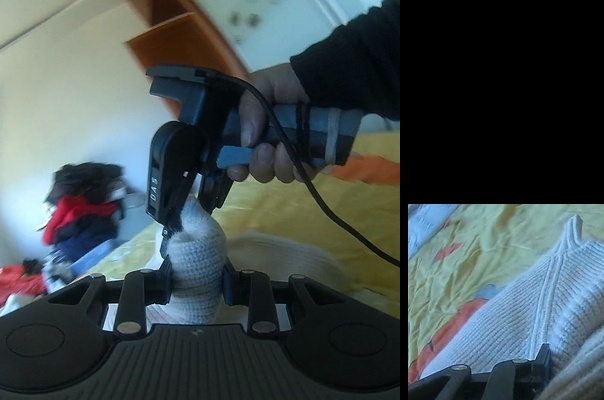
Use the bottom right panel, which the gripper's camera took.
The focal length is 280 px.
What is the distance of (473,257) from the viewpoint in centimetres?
52.9

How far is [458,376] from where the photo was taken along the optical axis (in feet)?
0.287

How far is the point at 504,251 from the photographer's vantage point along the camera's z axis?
48.0 centimetres

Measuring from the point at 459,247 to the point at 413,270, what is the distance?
0.496ft

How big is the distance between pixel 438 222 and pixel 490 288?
14.75 inches

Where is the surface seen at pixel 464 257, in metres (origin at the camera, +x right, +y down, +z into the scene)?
(-0.084, -0.087, 0.548)

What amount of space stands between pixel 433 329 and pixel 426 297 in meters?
0.100

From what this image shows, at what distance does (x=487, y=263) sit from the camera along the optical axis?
486 millimetres

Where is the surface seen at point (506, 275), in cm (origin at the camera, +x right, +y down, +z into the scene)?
(0.1, -4.1, 42.8)

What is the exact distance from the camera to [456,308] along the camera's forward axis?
1.500 feet

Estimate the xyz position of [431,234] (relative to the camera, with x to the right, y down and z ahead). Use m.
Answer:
(-0.206, -0.175, 0.716)

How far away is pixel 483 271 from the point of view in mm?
477

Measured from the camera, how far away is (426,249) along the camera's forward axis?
0.703 m

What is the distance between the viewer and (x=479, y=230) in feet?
1.950

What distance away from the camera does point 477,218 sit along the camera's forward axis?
64.4 cm
